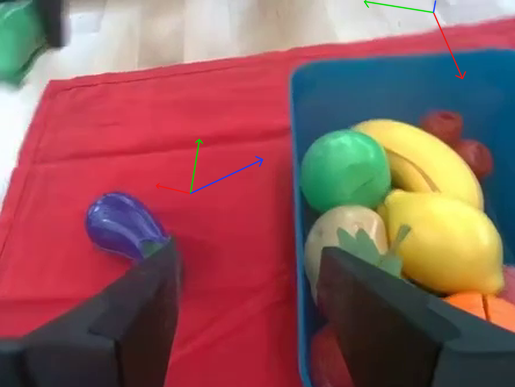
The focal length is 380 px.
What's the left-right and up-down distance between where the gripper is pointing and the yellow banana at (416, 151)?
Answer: 10.1 centimetres to the right, then 1.2 centimetres up
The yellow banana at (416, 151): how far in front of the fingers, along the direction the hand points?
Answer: 11.0 centimetres
